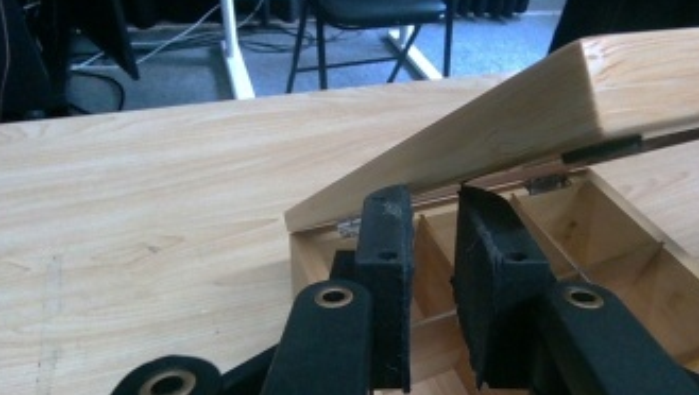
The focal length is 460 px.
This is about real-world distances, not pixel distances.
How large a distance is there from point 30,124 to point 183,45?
1.657 metres

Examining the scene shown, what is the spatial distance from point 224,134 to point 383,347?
419 mm

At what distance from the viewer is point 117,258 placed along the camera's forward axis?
0.344 meters

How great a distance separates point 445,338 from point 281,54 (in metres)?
1.876

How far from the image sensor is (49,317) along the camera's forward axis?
305 mm

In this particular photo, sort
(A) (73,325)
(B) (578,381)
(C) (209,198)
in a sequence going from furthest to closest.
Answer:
(C) (209,198) > (A) (73,325) > (B) (578,381)

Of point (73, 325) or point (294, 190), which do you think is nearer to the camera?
point (73, 325)

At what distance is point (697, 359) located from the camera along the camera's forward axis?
0.817 feet

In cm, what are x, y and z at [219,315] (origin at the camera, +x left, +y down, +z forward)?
(8.5, 7.8, 31.0)

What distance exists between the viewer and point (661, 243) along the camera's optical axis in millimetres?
273

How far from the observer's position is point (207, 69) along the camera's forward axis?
1.856 metres

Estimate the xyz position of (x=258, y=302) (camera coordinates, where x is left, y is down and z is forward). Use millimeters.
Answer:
(61, 72, 319)

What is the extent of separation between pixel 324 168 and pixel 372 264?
36.2 centimetres

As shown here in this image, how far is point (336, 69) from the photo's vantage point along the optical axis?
74.33 inches

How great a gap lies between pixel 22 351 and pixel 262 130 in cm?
26.9

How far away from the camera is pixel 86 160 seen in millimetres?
427

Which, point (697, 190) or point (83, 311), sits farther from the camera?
point (697, 190)

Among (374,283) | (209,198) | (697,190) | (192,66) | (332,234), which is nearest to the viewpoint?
(374,283)

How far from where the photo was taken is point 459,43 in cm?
216.0

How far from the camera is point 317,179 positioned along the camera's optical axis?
1.392 ft

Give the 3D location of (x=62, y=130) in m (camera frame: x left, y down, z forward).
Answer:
(0.269, -0.063, 0.460)

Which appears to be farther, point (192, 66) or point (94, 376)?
point (192, 66)

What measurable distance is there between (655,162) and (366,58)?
1.625 metres
